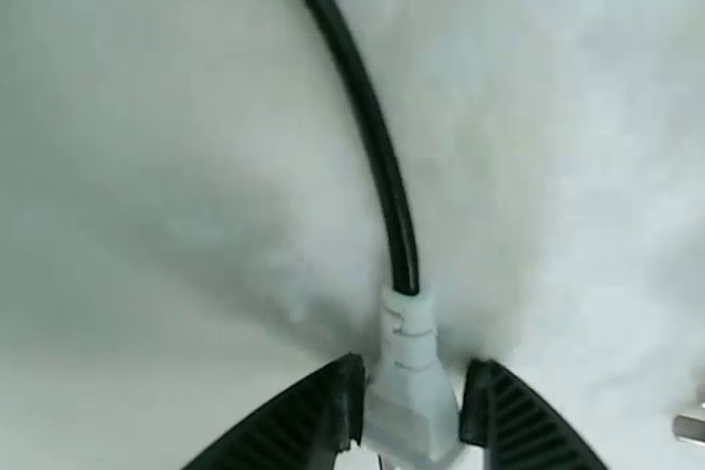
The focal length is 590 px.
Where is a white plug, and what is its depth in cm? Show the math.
Location: (410, 428)
Edges: (365, 399), (452, 389)
Span in the image = sqrt((452 - 365)^2 + (399 - 389)^2) = 88 px
Physical span ≈ 1.8 cm
Depth = focal length * physical span / span in the image = 590 * 1.8 / 88 = 12.1 cm
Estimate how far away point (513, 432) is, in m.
0.102
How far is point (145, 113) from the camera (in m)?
0.079
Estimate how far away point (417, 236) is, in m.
0.093
